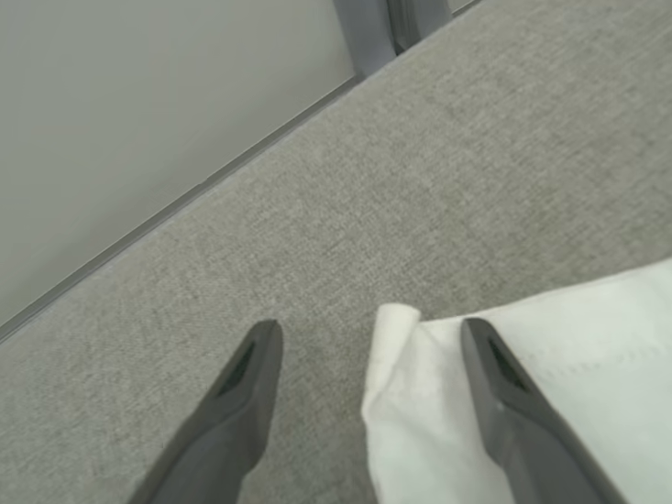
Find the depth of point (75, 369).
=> 0.124m.
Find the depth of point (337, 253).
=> 0.116m.
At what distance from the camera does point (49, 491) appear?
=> 0.109m.
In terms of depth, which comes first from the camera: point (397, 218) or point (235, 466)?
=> Point (235, 466).
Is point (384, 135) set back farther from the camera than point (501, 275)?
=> Yes.
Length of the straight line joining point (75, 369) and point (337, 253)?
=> 0.077m.
